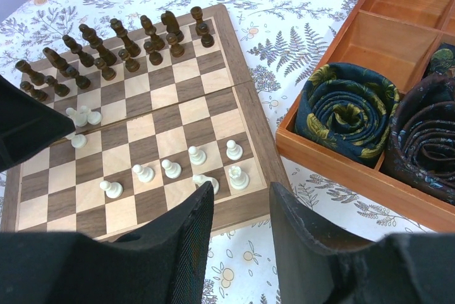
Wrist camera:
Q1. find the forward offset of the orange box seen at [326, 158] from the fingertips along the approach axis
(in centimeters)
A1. 6.5 centimeters

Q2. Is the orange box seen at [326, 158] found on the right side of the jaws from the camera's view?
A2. yes

